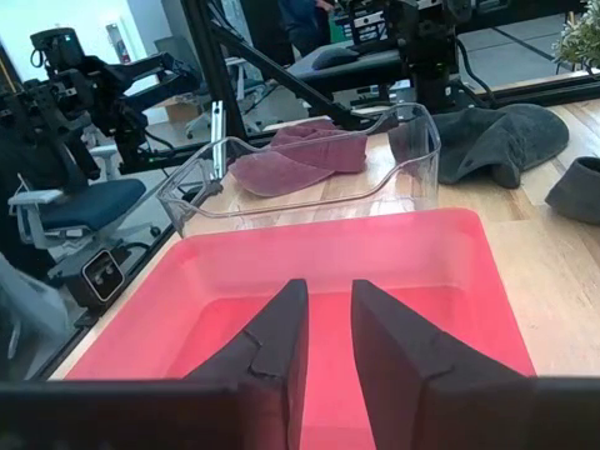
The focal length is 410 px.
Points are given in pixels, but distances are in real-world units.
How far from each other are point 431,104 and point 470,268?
439 mm

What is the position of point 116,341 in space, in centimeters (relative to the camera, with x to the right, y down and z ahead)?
(-13.7, 8.7, 29.7)

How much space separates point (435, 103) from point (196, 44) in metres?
0.420

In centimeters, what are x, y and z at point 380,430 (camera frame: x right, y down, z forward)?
(1.6, 4.1, 8.1)

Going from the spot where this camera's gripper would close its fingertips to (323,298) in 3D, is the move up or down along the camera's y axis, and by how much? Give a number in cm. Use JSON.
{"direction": "down", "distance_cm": 4.7}

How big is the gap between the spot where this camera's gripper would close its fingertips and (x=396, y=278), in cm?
25.3

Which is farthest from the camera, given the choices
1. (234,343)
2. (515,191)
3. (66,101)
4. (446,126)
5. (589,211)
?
(66,101)

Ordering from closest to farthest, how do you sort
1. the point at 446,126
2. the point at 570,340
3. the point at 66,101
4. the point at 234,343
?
the point at 234,343, the point at 570,340, the point at 446,126, the point at 66,101

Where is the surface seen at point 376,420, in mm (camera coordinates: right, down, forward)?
(16, 40, 83)

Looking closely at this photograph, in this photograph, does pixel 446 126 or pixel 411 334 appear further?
pixel 446 126

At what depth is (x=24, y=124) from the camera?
641 mm

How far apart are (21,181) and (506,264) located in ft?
8.042

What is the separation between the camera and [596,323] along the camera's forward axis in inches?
11.10

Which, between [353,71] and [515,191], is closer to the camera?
[515,191]

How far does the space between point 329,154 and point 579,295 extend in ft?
1.182

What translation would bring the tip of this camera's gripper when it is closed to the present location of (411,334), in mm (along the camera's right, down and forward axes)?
(12, 1, -36)

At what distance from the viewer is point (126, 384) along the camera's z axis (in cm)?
3.4

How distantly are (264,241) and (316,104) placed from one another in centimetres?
43.4

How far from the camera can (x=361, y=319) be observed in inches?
3.58

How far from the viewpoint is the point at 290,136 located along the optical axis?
0.621m

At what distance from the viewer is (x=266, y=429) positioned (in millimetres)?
35

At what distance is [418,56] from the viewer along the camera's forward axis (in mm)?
648

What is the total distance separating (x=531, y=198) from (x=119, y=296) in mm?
457

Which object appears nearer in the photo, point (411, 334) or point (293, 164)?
point (411, 334)

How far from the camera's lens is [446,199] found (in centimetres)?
46.4

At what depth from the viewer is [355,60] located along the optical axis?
3.420ft

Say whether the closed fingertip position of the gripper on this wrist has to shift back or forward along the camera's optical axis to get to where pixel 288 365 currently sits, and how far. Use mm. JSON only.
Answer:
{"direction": "back", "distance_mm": 48}
